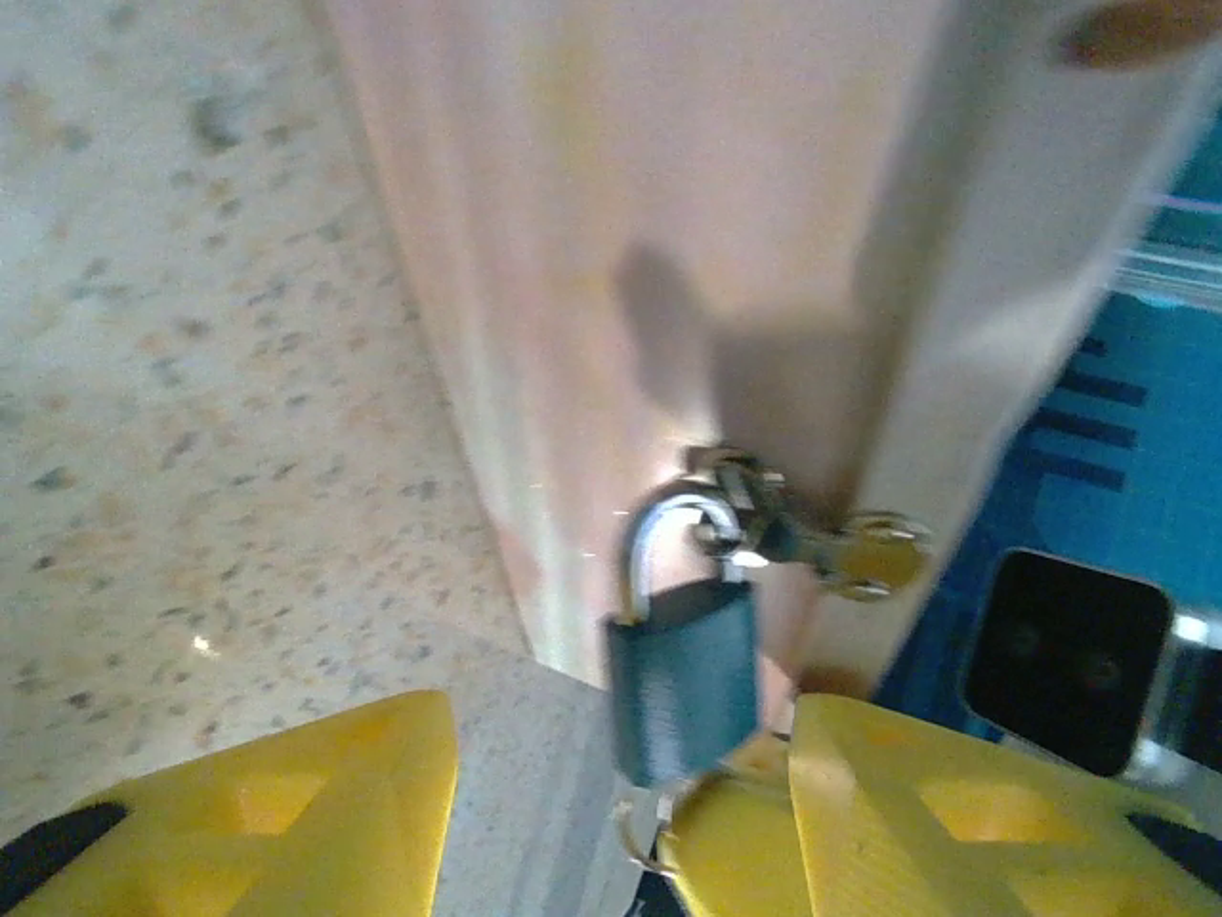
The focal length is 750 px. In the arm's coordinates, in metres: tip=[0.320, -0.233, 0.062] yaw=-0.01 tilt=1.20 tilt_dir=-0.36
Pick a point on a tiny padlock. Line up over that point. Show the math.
Tiny padlock: pixel (680, 644)
Spot straight below the gripper: (286, 592)
Offset right in the picture ≈ 0.016 m
Offset up in the picture ≈ -0.003 m
Picture right, in the arm's axes = (cos(yaw), sin(yaw)) = (cos(-0.01), sin(-0.01)) = (1.000, -0.010)
Picture up, in the arm's axes = (-sin(yaw), cos(yaw)) = (0.010, 1.000)
Move = offset right × picture right + offset up × picture up = 0.016 × (1.000, -0.010) + (-0.003) × (0.010, 1.000) = (0.016, -0.003) m
Target = tip + move = (0.320, -0.233) + (0.016, -0.003) = (0.336, -0.236) m
Distance to move = √(0.016² + (-0.003)²) = 0.016 m
Lined up before moving (within 0.02 m)? 0.016 < 0.02, so yes
